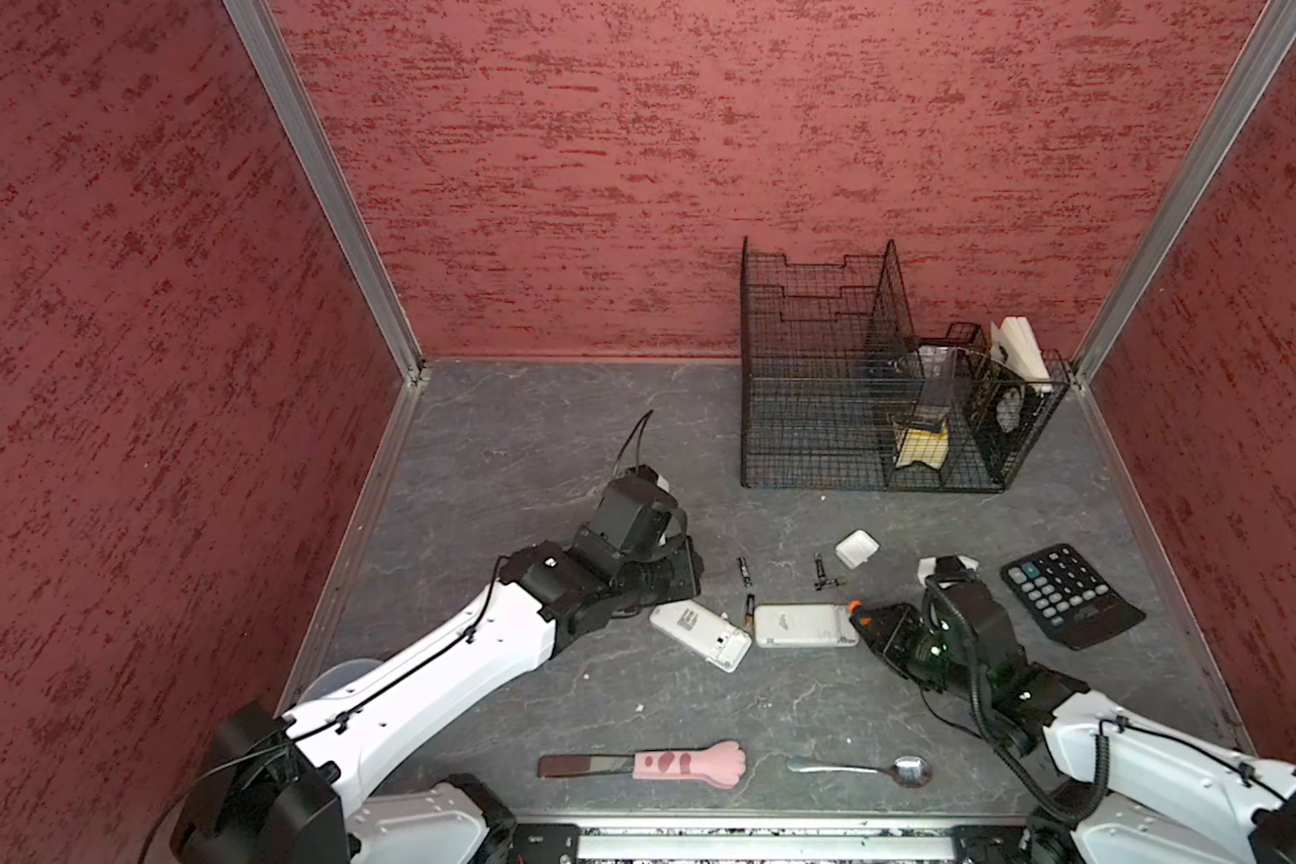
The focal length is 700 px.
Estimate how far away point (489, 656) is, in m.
0.508
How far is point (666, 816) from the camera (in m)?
0.796
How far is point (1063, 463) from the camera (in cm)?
111.6
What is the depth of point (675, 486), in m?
1.074
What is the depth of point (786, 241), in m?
1.077
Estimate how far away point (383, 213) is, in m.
1.052
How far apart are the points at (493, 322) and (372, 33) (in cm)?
46.6
